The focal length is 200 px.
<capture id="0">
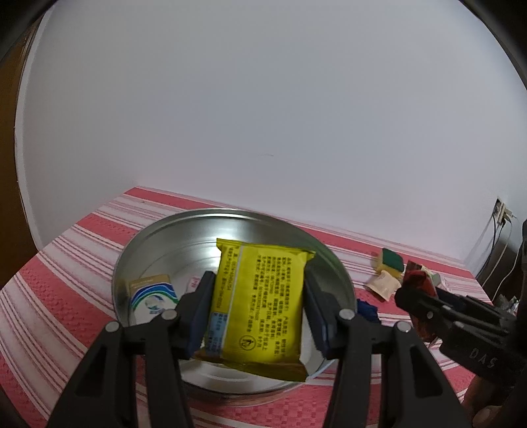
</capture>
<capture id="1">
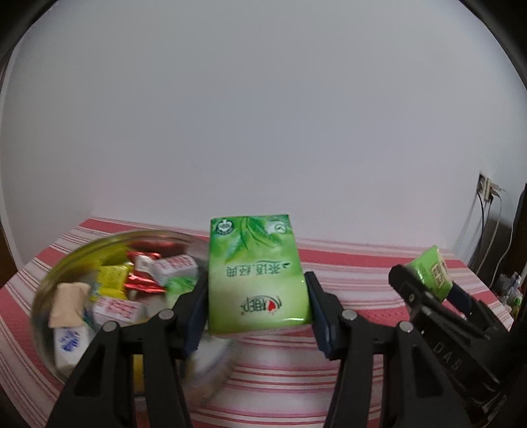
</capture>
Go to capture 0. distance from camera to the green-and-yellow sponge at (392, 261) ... 34.5 centimetres
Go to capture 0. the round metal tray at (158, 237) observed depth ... 25.1 centimetres
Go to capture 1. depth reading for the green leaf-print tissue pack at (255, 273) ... 10.1 centimetres
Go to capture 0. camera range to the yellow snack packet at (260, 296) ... 9.9 centimetres
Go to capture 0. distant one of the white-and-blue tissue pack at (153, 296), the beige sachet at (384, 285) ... The beige sachet
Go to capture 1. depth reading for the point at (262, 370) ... 19.9 centimetres
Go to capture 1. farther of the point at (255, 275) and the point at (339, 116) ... The point at (339, 116)
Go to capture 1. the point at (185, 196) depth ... 45.9 centimetres
